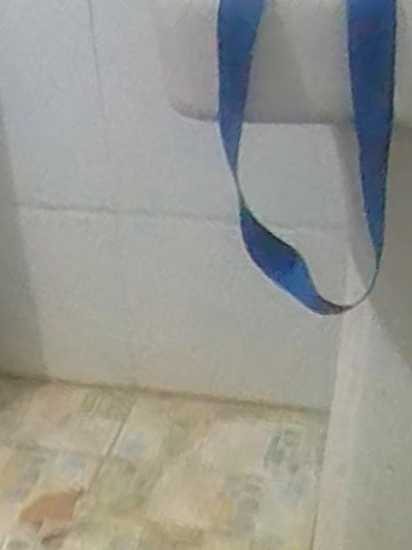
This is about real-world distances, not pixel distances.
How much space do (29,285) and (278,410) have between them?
0.411 metres

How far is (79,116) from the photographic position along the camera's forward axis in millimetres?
1104

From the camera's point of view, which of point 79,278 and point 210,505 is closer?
point 210,505

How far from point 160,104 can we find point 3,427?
1.783 ft

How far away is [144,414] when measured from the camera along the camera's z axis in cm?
123.4

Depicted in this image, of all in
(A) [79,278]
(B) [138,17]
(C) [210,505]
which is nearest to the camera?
(B) [138,17]

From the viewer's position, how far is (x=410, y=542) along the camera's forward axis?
31.67 inches

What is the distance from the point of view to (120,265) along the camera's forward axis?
3.876 ft

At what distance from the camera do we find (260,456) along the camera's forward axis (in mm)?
1153

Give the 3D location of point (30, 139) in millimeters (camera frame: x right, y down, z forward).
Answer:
(-239, -185, 1148)

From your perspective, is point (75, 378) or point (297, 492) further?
point (75, 378)

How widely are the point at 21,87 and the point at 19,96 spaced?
0.012m

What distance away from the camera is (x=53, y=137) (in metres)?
1.130

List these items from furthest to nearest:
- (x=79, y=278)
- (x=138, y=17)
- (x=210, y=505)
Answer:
(x=79, y=278) > (x=210, y=505) > (x=138, y=17)

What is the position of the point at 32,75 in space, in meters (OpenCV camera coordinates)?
(-0.230, -0.264, 1.107)

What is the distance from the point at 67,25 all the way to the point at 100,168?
7.45 inches

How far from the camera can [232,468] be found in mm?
1148

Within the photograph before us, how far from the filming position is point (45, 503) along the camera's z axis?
1.122 meters

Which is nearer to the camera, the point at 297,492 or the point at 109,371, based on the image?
the point at 297,492

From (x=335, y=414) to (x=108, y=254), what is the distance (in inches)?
20.38

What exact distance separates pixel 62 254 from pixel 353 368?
606 mm

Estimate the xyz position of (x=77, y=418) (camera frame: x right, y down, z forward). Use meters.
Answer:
(-0.186, 0.208, 1.238)

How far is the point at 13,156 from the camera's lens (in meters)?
1.168
